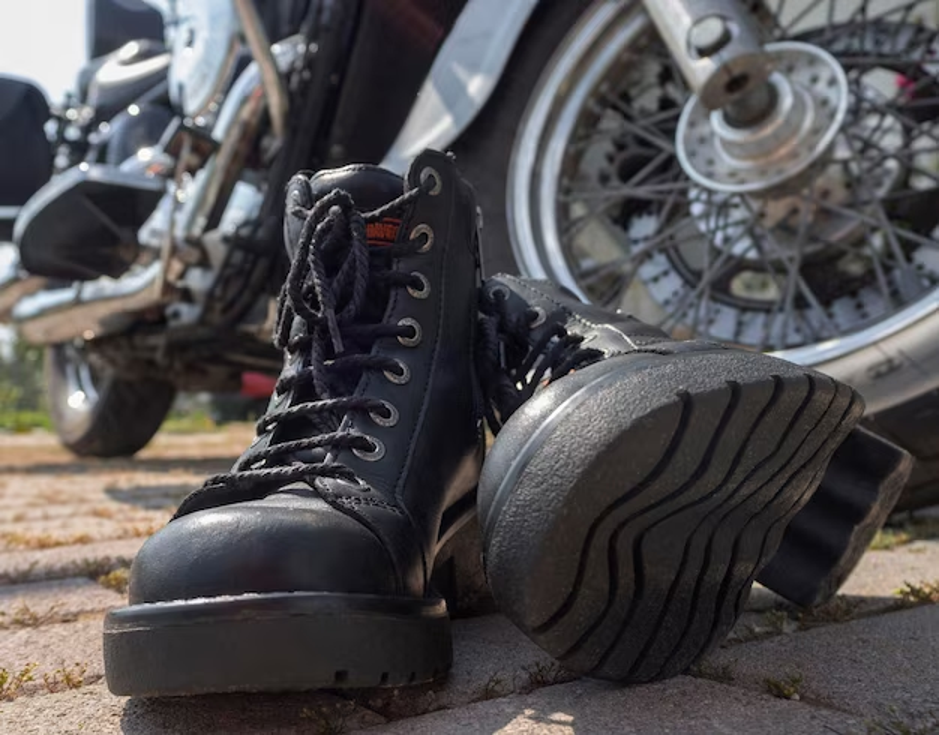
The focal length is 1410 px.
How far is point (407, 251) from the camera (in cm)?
55.6
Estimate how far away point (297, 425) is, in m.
0.522
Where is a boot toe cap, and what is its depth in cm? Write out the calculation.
Position in the image: (261, 554)
Edges: (135, 560), (384, 551)
Apparent span = sqrt((384 - 135)^2 + (560 - 551)^2) = 249 px
Actual span ≈ 7.9 cm
Distance = focal length * actual span / apparent span = 1410 * 7.9 / 249 = 44.7 cm
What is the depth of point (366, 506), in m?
0.477
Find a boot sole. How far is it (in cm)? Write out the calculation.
Position in the image: (654, 504)
Edges: (513, 621), (813, 372)
Apparent span = sqrt((813 - 513)^2 + (621 - 372)^2) = 390 px
Actual span ≈ 12.2 cm
Distance = focal length * actual span / apparent span = 1410 * 12.2 / 390 = 44.1 cm
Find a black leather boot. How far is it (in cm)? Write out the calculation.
Position in the image: (330, 462)
Edges: (245, 687), (447, 161)
Apparent span = sqrt((447 - 245)^2 + (687 - 161)^2) = 563 px
Actual span ≈ 19.8 cm
Distance = focal length * actual span / apparent span = 1410 * 19.8 / 563 = 49.6 cm
